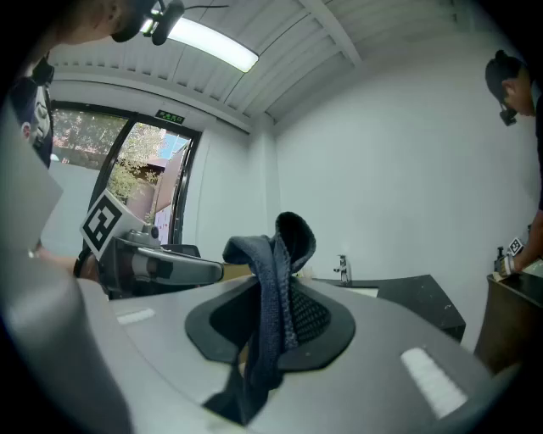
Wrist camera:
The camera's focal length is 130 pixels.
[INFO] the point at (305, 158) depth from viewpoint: 113.6 cm
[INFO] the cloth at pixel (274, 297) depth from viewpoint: 8.6 cm
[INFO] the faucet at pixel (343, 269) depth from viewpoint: 67.8 cm
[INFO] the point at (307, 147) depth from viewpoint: 113.5 cm
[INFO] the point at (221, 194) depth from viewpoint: 122.9 cm
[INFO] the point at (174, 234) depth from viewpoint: 104.7 cm
